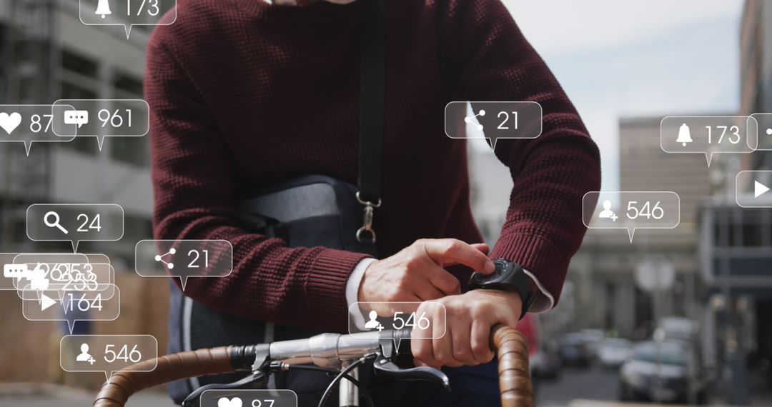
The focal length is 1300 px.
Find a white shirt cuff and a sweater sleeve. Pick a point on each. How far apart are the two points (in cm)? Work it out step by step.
White shirt cuff: at (355, 290), depth: about 137.7 cm
Sweater sleeve: at (216, 218), depth: about 149.3 cm
Offset in the image plane: about 17.8 cm
Depth offset = 149.3 - 137.7 = 11.6 cm
Distance = sqrt(offset in the image plane^2 + depth offset^2) = sqrt(17.8^2 + 11.6^2) = 21.2 cm
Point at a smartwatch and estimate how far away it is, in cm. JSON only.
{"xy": [507, 282], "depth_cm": 129.2}
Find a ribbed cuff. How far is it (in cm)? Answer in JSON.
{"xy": [331, 286], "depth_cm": 138.7}
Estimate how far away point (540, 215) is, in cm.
135.9
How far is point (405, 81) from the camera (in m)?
1.510
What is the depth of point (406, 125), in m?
1.505
